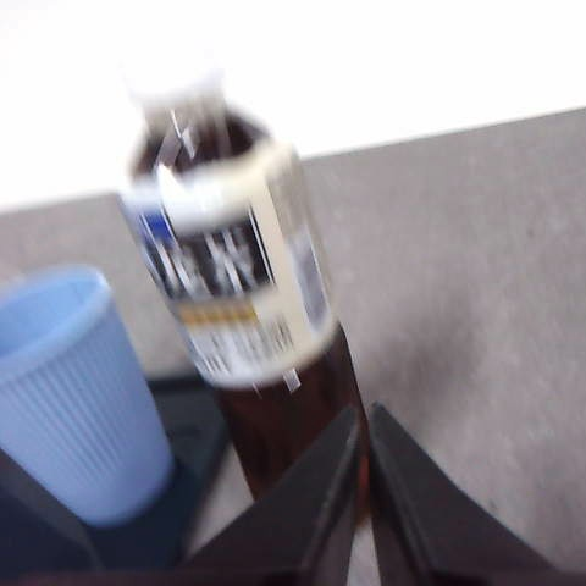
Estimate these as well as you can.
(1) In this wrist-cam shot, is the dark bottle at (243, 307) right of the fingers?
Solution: no
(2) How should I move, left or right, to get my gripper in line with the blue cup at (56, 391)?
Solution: left
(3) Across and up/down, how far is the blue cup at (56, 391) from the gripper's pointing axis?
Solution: 0.129 m left, then 0.052 m down
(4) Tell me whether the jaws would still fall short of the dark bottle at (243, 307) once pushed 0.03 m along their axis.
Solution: yes
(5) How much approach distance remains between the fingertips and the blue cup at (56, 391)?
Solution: 0.099 m
